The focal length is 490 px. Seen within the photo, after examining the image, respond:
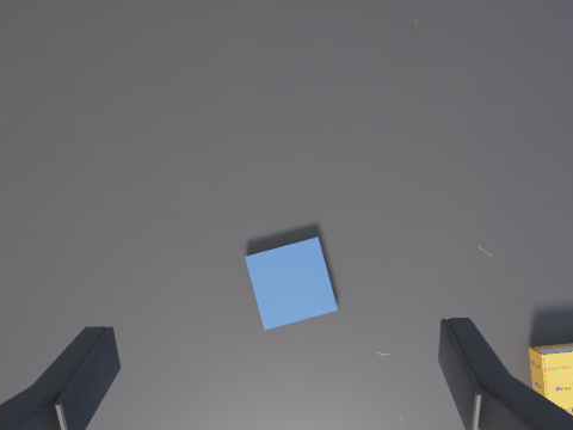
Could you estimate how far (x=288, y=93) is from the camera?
0.332 metres

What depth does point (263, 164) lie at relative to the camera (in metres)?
0.332

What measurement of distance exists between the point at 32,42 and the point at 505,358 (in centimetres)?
38.3

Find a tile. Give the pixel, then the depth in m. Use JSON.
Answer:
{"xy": [291, 283], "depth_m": 0.323}

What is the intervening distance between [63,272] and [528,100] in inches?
13.13

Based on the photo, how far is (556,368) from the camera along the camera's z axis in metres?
0.302

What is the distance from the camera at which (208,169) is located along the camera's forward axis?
334 mm

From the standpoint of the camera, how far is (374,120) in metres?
0.329

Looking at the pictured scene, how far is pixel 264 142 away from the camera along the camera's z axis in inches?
13.09

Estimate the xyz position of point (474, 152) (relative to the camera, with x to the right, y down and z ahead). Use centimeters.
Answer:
(12.7, -4.2, 32.6)

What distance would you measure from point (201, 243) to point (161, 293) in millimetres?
43

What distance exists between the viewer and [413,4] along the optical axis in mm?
329

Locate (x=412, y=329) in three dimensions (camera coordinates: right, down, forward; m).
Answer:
(0.085, 0.076, 0.326)

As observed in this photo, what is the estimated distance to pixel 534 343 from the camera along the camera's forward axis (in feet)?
1.055

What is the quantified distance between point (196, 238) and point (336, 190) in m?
0.099
